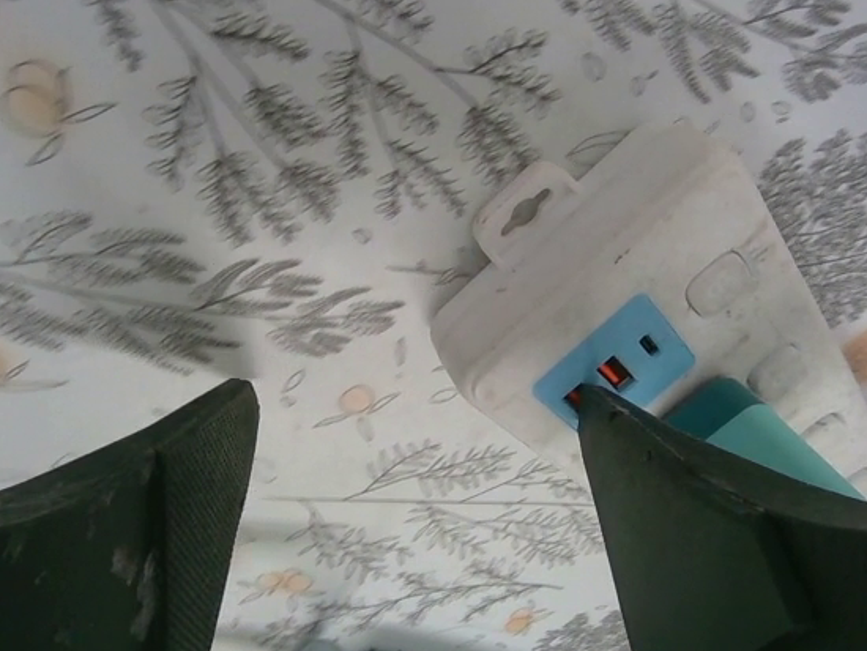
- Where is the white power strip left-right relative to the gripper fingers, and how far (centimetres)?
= 5.3 right
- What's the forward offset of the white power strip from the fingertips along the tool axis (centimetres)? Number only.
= 1.8
